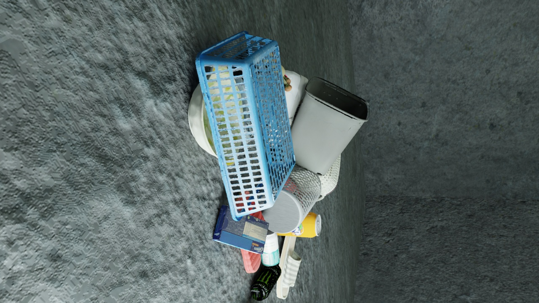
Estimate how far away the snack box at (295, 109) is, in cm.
126.9
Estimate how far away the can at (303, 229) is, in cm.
123.4
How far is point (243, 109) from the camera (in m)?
0.963
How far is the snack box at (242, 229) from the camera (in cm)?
91.3
